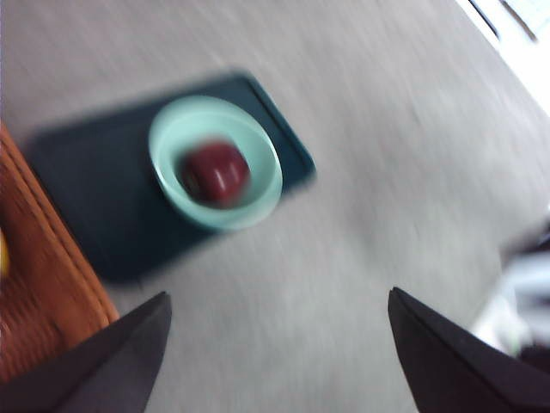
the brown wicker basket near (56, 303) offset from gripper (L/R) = Left 165 millimetres.
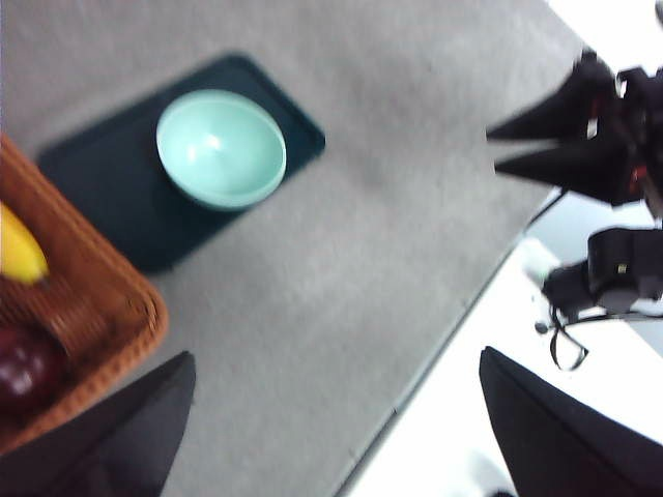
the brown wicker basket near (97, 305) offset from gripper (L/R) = Left 206 millimetres.
